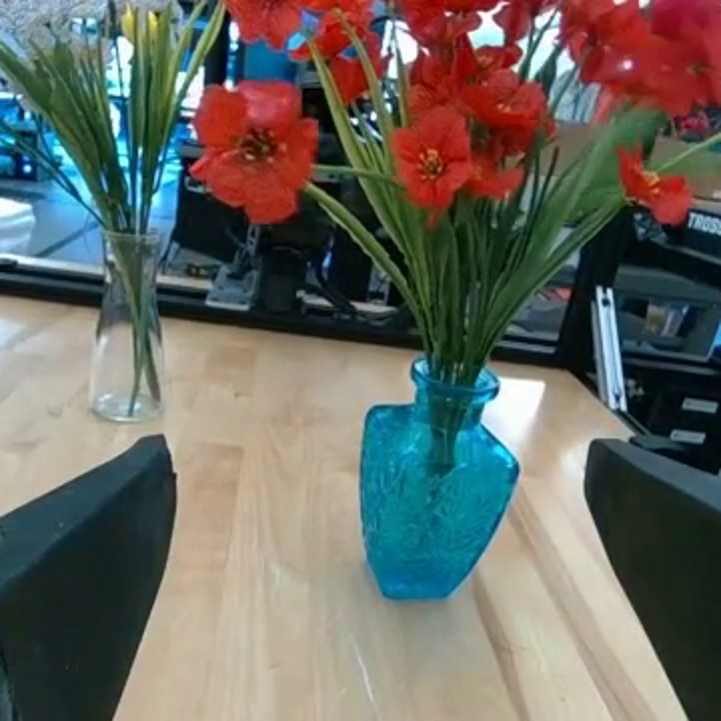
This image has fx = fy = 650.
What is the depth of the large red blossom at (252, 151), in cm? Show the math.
Physical size ≈ 4.3 cm
Endpoints: (204, 148), (312, 156)
Size in pixels = √((312 - 204)² + (156 - 148)²) = 108 px
Distance = focal length × physical size / size in pixels = 650 × 4.3 / 108 = 25.9 cm
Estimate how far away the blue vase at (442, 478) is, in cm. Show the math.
Physical size ≈ 7.9 cm
Endpoints: (361, 478), (515, 478)
Size in pixels = 515 - 361 = 154 px
Distance = focal length × physical size / size in pixels = 650 × 7.9 / 154 = 33.3 cm
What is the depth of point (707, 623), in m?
0.080
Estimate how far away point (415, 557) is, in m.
0.336
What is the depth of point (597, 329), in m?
0.743
